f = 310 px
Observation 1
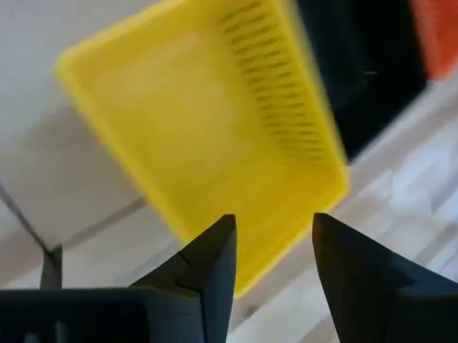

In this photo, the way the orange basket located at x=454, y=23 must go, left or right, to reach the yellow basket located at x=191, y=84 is left.
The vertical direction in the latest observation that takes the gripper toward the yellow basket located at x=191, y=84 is up.
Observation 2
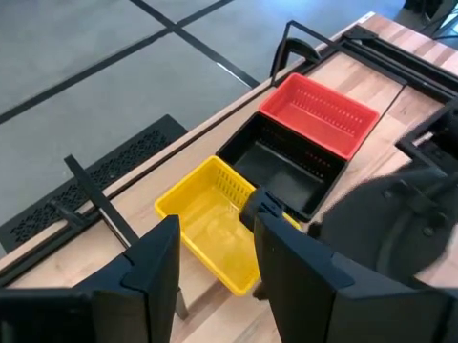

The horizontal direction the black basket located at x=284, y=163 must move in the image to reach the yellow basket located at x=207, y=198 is left.
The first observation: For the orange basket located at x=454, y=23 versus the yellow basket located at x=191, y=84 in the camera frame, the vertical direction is up.
